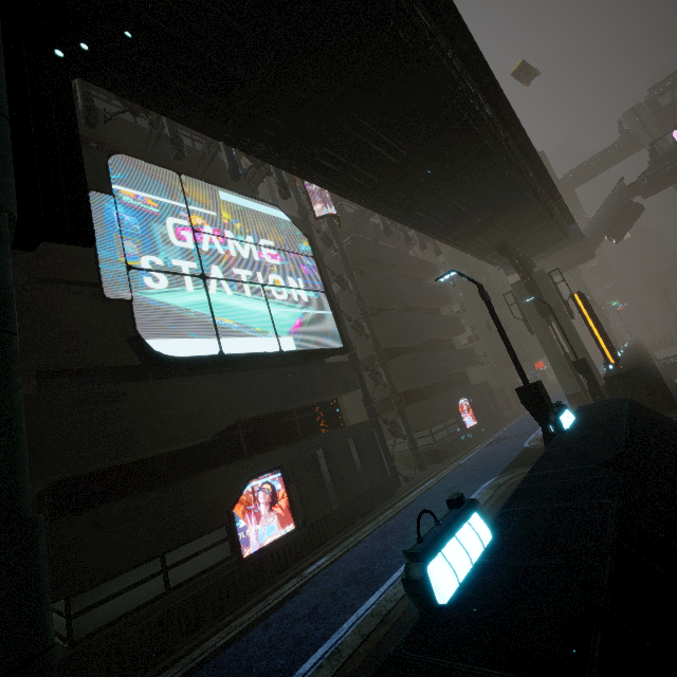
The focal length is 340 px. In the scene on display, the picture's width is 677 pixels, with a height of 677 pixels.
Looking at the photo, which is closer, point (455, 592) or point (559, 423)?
point (455, 592)

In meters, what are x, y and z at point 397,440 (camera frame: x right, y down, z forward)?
(3.74, 6.50, 21.56)

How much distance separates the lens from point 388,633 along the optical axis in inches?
230

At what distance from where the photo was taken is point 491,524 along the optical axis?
146 inches

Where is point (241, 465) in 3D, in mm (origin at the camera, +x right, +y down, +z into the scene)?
(-3092, 4072, 10812)

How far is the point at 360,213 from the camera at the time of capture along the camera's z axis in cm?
2486

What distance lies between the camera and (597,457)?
15.5ft

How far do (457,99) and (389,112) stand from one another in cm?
214

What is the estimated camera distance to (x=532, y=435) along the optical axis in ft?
60.5

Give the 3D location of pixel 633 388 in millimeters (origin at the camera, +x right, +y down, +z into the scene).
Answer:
(12667, 2160, 14555)

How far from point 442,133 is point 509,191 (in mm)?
6560

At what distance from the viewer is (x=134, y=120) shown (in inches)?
601

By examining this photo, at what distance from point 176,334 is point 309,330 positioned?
591 cm

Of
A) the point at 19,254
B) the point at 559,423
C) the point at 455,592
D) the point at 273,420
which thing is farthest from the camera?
the point at 273,420

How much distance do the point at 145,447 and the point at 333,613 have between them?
6188 mm

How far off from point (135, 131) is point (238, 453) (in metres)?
14.3

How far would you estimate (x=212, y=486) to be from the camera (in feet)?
32.6

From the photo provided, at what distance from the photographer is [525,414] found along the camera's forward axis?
91.9ft

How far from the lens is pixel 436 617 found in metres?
2.45

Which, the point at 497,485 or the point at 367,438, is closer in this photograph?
the point at 497,485

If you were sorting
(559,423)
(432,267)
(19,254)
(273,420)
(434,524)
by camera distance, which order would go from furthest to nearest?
(432,267) → (273,420) → (19,254) → (559,423) → (434,524)

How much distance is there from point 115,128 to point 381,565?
18528mm

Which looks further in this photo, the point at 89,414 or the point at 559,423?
the point at 89,414
